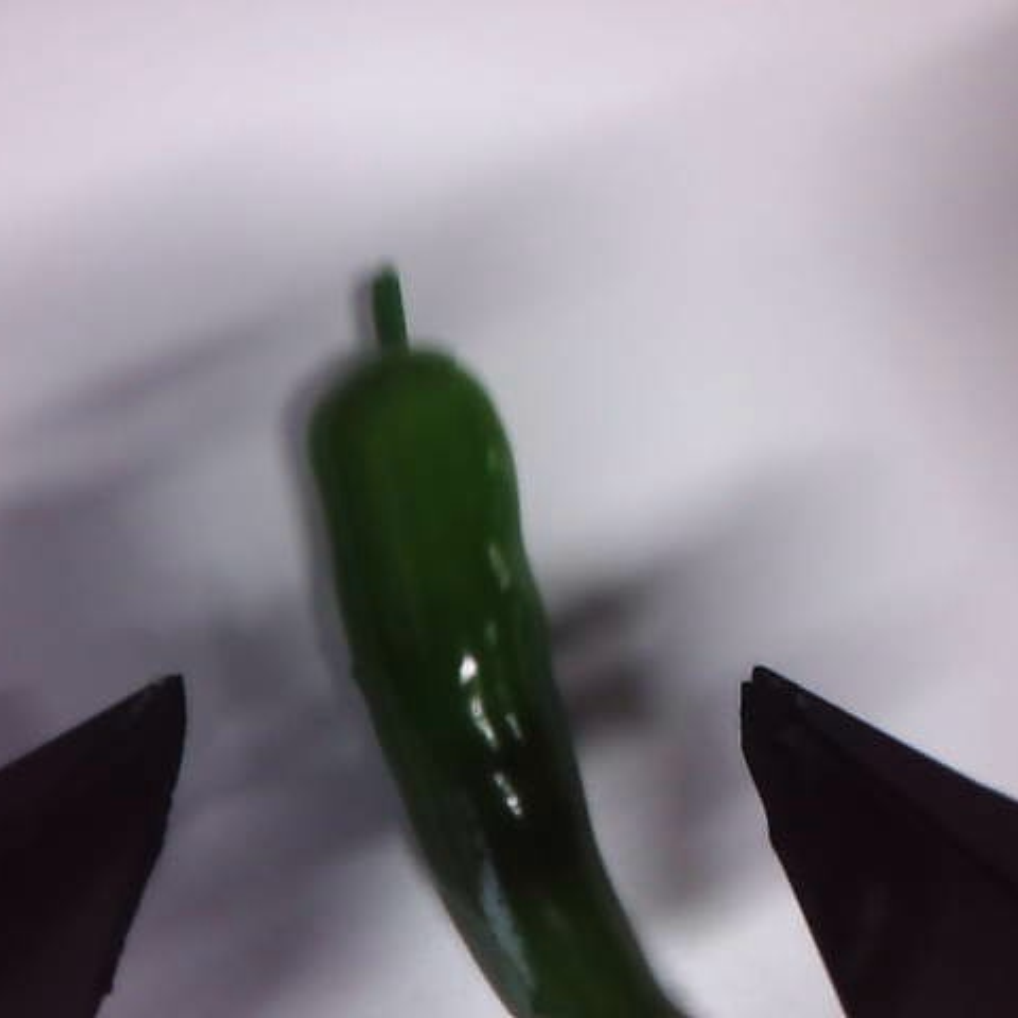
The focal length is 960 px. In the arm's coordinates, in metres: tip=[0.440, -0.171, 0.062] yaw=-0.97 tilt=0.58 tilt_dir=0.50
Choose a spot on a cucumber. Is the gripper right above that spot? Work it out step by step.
Cucumber: pixel (452, 677)
Going straight down, the gripper lands at: (459, 706)
Gap right in the image ≈ -0.001 m
Gap up in the image ≈ 0.004 m
Image right, in the arm's axes = (cos(yaw), sin(yaw)) = (cos(-0.97), sin(-0.97)) = (0.565, -0.825)
Image up, in the arm's axes = (-sin(yaw), cos(yaw)) = (0.825, 0.565)
Move = gap right * image right + gap up * image up = -0.001 * (0.565, -0.825) + 0.004 * (0.825, 0.565) = (0.003, 0.003) m
Goal = tip + move = (0.440, -0.171) + (0.003, 0.003) = (0.443, -0.168) m
Distance to move = sqrt(0.003^2 + 0.003^2) = 0.004 m
Lined up (within 0.02 m)? 0.004 < 0.02, so yes
